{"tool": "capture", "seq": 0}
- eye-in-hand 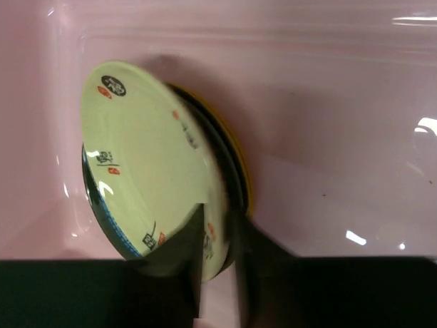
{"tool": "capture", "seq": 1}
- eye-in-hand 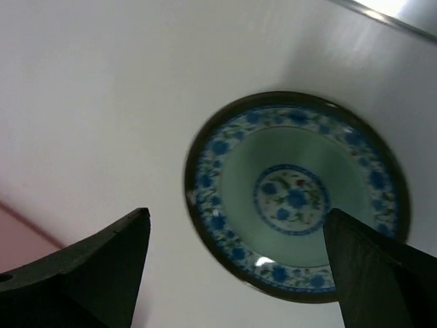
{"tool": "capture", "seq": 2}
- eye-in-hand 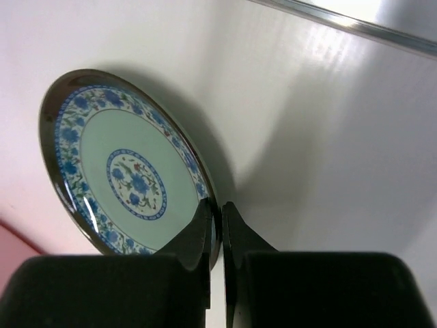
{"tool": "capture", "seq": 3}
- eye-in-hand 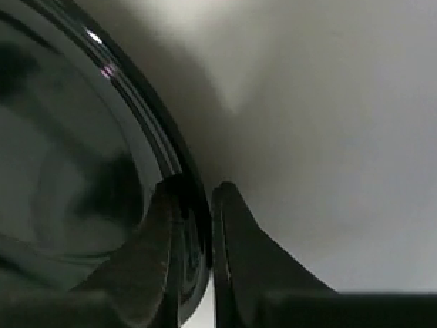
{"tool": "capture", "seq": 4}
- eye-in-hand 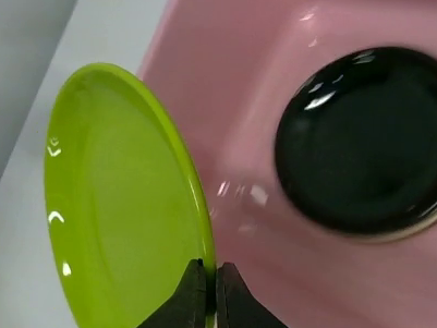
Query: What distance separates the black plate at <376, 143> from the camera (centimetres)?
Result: 33.6 centimeters.
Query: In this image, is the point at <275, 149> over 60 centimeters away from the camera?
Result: No.
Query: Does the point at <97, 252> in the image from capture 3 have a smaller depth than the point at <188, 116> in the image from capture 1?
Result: Yes.
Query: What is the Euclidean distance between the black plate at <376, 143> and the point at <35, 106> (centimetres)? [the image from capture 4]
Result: 55.8 centimeters.
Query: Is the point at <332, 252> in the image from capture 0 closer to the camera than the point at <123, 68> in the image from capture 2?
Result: No.
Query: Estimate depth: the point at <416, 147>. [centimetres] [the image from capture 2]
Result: 10.1 centimeters.
